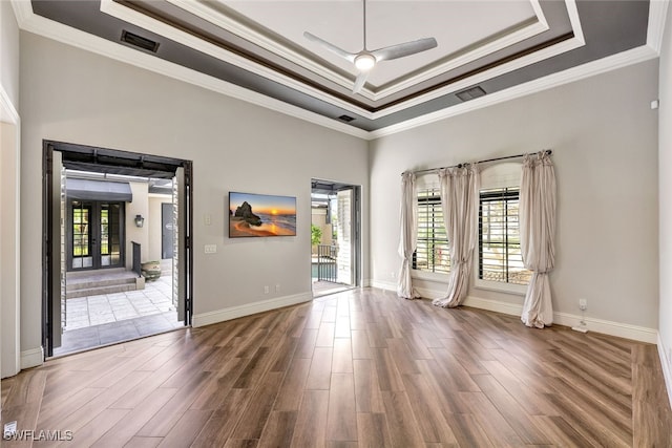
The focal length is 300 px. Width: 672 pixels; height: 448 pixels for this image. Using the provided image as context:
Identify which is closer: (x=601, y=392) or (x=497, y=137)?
(x=601, y=392)

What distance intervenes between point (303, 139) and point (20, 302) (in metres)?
4.43

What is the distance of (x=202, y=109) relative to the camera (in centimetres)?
440

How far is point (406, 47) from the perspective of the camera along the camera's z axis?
2971 millimetres

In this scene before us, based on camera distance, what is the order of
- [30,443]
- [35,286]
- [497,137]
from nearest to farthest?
[30,443], [35,286], [497,137]

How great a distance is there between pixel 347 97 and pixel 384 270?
12.0ft

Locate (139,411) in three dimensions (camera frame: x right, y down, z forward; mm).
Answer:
(-1533, 1464, 2352)

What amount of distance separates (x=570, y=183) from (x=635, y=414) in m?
3.01

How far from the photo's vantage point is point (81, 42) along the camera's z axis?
3395 mm

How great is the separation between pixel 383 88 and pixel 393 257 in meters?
3.36

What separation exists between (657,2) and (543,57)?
115 cm

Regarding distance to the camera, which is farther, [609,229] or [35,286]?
[609,229]

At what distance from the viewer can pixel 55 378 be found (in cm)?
287

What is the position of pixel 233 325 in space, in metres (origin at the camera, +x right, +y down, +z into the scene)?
(-1.48, 1.47, 4.36)

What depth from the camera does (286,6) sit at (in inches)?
130

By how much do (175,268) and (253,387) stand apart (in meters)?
2.47

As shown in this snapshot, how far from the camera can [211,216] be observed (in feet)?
14.8

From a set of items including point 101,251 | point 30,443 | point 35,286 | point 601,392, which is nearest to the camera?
point 30,443

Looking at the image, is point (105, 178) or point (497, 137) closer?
point (497, 137)

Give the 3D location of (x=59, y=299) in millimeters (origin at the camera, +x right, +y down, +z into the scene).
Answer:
(-3066, 838, 3346)

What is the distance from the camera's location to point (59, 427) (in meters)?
2.17

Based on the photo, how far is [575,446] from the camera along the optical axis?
6.42ft

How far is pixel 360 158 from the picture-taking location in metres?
6.85
